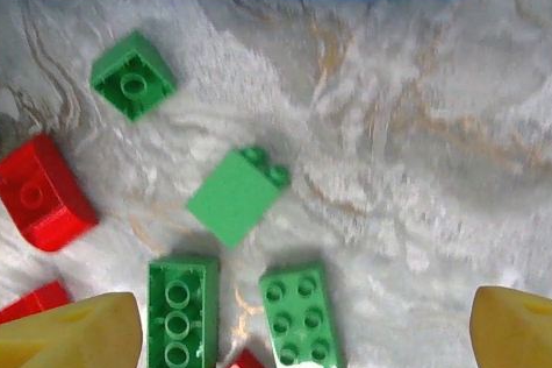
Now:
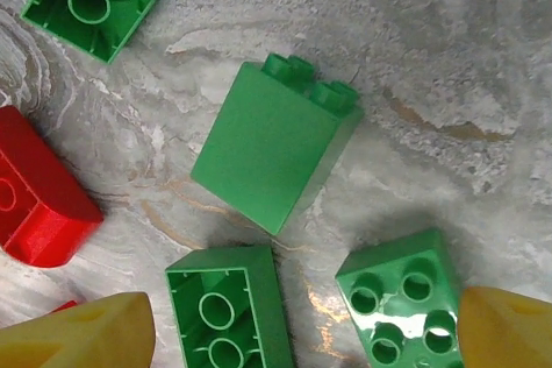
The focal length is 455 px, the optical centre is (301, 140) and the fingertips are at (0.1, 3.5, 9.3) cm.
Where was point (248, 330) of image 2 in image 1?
[197, 307]
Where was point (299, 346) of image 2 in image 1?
[222, 327]
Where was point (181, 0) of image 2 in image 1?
[190, 92]
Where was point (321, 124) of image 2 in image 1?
[269, 191]
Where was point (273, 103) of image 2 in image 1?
[243, 174]
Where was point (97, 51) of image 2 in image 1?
[127, 112]
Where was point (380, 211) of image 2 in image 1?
[289, 245]
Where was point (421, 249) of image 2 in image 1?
[310, 270]
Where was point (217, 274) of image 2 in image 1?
[184, 268]
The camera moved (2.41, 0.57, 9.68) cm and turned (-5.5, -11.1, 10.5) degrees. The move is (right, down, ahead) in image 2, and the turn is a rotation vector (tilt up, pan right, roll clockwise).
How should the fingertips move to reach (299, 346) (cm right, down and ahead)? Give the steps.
In image 1: (222, 327)
Lens distortion: small
Corrected for the turn = (222, 327) rotated by (5.5, 11.1, -10.5) degrees = (342, 279)
Parallax in y = 279 - 346 = -67 px
Pixels from centre = 279 - 140 = 139 px
Depth = (focal length * move down - pixels from centre * move ahead) / parallax = (455 * 0.57 - 139 * 9.68) / (-67) = (259.35 - 1345.52) / (-67) = -1086.17 / (-67) = 16.2 cm
Right of the camera = (x - centre x) * depth / focal length = (299 - 301) * 16.2 / 455 = -0.1 cm
Down from the camera = (y - centre y) * depth / focal length = (346 - 140) * 16.2 / 455 = 7.3 cm
From the fingertips = (right, down, depth) - fingertips = (-0.1, 7.3, 16.2) - (0.1, 3.5, 9.3) = (-0.2, 3.8, 6.9) cm
Would the fingertips close on that exact spot? no
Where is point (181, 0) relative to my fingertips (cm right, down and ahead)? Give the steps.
In image 1: (190, 92)
Lens distortion: small
Corrected for the turn = (190, 92) rotated by (5.5, 11.1, -10.5) degrees = (268, 62)
Parallax in x = 268 - 181 = 87 px
Pixels from centre = 268 - 301 = -33 px
Depth = (focal length * move right - pixels from centre * move ahead) / parallax = (455 * 2.41 - (-33) * 9.68) / 87 = (1096.55 - (-319.44)) / 87 = 1415.99 / 87 = 16.3 cm
Right of the camera = (x - centre x) * depth / focal length = (181 - 301) * 16.3 / 455 = -4.3 cm
Down from the camera = (y - centre y) * depth / focal length = (0 - 140) * 16.3 / 455 = -5.0 cm
From the fingertips = (right, down, depth) - fingertips = (-4.3, -5.0, 16.3) - (0.1, 3.5, 9.3) = (-4.4, -8.5, 7.0) cm
Would the fingertips close on that exact spot? no
